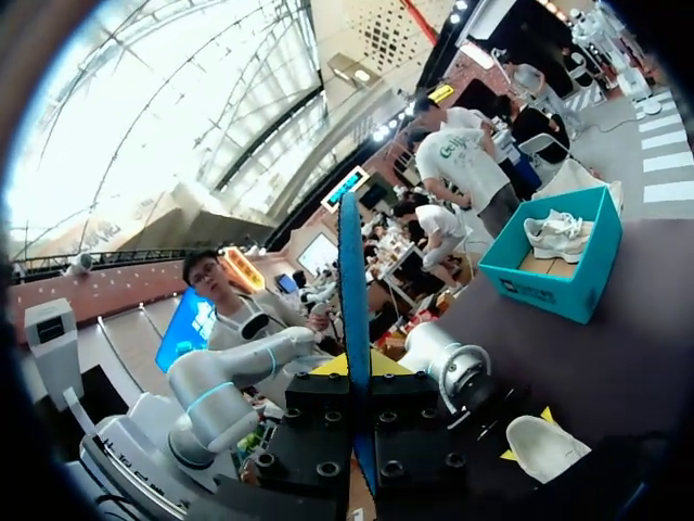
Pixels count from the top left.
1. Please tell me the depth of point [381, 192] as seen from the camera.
Point [381, 192] appears at a camera distance of 24.1 ft.
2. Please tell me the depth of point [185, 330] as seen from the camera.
Point [185, 330] appears at a camera distance of 3.8 ft.
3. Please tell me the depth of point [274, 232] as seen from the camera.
Point [274, 232] appears at a camera distance of 25.3 ft.
